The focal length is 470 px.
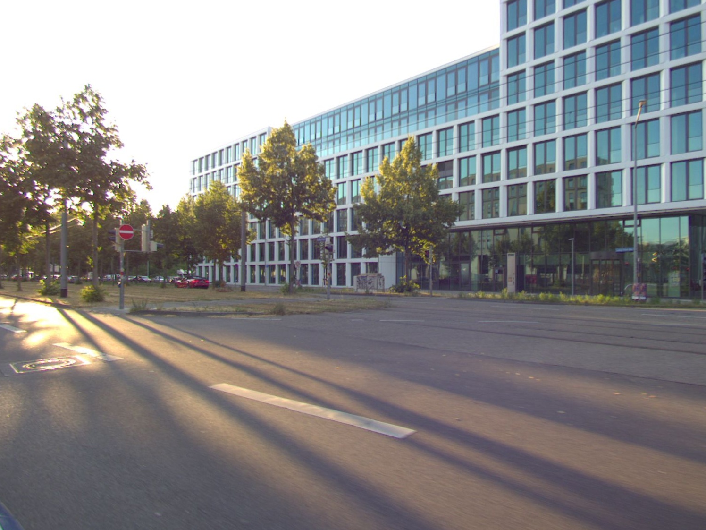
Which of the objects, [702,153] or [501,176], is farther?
[501,176]

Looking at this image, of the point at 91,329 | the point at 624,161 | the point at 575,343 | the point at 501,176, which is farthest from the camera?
the point at 501,176

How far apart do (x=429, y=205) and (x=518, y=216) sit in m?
12.9

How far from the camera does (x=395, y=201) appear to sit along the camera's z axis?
3533 centimetres

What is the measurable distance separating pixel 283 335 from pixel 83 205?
16441 mm

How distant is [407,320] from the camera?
13411 mm

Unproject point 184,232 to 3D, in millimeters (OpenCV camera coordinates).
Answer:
(-15719, -2988, 44068)

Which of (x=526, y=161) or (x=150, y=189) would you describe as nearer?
(x=150, y=189)

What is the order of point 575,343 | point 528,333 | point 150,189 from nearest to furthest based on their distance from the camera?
1. point 575,343
2. point 528,333
3. point 150,189

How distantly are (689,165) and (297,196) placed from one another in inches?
1122

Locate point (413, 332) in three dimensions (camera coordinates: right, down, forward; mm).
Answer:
(1382, 1499, 10695)

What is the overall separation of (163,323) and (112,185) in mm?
10034

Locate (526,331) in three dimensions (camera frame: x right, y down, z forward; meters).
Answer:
(3.97, 1.47, 10.72)

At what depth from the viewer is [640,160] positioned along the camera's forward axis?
35955 millimetres

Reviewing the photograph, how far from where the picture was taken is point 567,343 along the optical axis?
8.86 metres

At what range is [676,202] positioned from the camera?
3422 cm

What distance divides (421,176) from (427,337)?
27152 millimetres

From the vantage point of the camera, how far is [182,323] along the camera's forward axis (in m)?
13.8

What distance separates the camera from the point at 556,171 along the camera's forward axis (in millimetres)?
40725

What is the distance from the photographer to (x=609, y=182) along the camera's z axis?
37814 millimetres

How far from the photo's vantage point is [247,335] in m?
10.8

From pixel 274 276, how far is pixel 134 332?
60.1m

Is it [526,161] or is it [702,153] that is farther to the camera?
[526,161]
